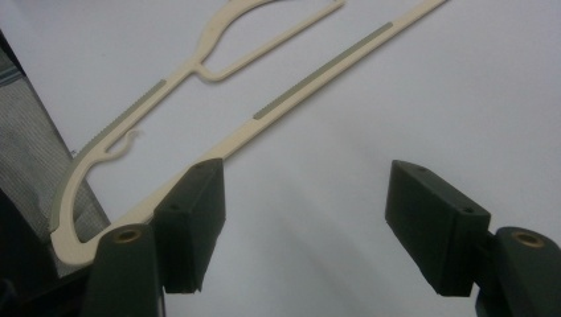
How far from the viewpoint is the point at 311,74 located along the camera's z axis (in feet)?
0.718

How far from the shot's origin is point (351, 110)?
0.206 m

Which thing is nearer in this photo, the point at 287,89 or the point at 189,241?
the point at 189,241

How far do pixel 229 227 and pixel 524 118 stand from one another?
0.716 ft

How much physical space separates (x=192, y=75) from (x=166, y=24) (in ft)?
0.226

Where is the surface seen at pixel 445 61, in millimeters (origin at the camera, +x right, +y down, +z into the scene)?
(133, -78, 230)

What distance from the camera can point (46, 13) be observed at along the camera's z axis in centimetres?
25.6

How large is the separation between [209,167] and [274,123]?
0.110 meters

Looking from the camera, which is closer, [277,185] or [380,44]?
[277,185]

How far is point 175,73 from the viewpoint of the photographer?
0.722 ft

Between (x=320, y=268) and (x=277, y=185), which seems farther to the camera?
(x=277, y=185)

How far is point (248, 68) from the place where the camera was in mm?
225

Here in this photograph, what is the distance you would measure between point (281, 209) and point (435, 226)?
0.105m

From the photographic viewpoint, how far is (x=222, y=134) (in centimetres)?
19.7

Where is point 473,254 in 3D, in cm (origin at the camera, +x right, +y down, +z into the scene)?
(4.7, 2.3, 6.9)

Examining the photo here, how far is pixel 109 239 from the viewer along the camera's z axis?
6.4 centimetres

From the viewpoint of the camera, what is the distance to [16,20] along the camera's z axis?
0.825ft

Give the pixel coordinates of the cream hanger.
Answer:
[181,75]
